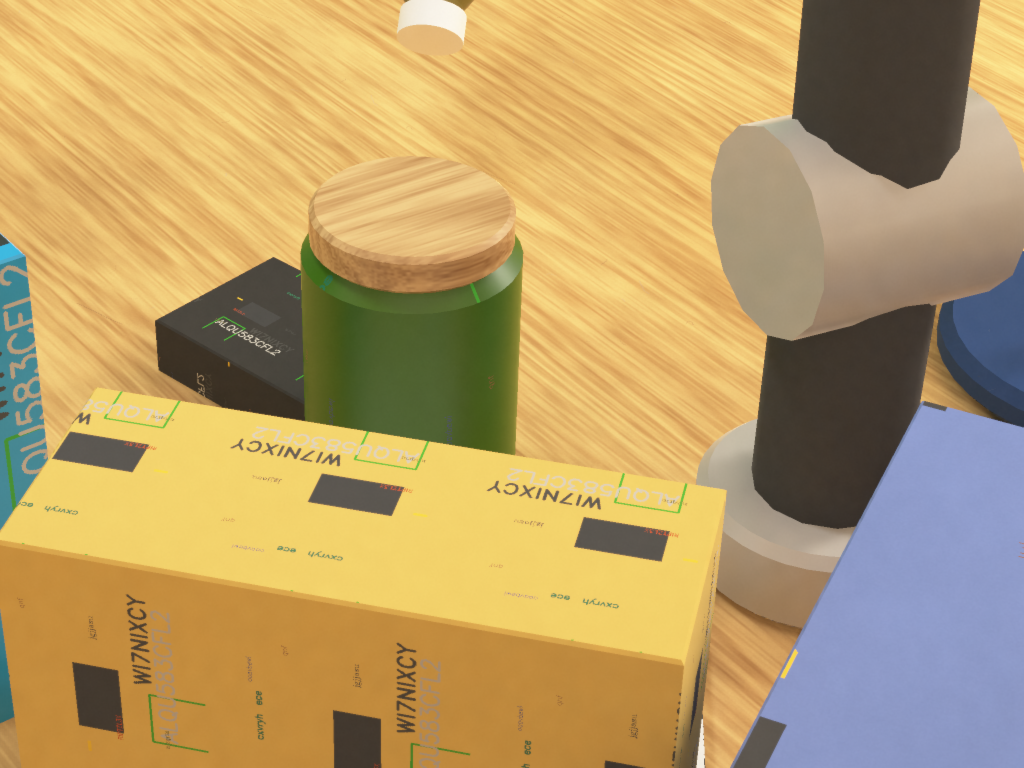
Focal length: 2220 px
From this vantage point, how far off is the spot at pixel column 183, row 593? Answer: 18.7 in
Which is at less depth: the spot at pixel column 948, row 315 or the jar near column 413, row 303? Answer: the jar near column 413, row 303
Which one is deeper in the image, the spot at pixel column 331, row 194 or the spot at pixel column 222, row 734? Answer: the spot at pixel column 331, row 194
